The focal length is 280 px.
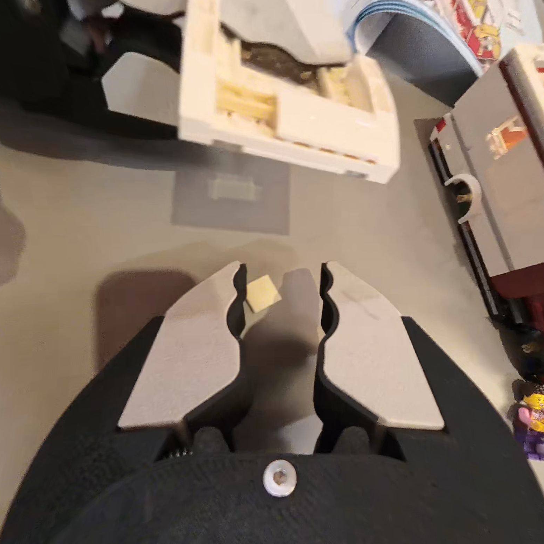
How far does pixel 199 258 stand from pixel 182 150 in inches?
2.67

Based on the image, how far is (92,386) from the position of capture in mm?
72

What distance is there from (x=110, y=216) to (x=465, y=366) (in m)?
0.225

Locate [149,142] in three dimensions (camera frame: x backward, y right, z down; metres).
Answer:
(-0.172, -0.071, -0.075)

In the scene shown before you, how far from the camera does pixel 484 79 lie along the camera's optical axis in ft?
0.527

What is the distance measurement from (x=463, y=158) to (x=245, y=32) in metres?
0.158

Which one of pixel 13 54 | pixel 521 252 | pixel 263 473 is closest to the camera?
pixel 263 473

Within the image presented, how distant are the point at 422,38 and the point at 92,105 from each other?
0.262 metres

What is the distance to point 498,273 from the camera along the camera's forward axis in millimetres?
169

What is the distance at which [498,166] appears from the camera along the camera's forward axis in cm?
16.0

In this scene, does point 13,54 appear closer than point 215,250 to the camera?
Yes

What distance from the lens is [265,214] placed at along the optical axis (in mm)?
172

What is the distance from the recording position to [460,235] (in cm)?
19.2

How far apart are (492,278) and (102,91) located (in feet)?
0.746

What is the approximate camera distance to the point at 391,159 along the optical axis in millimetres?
86

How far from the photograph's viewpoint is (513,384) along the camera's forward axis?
16.9 cm

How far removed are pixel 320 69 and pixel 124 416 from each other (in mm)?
132

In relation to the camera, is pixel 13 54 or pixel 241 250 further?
pixel 241 250

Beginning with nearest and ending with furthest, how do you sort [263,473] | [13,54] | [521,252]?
[263,473] → [13,54] → [521,252]

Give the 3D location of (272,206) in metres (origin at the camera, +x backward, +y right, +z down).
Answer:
(-0.174, 0.001, -0.040)

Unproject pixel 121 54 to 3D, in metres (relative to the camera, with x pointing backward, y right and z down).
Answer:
(-0.104, -0.052, -0.076)

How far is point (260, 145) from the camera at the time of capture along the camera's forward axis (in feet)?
0.256

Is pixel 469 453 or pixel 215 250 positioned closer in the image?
pixel 469 453
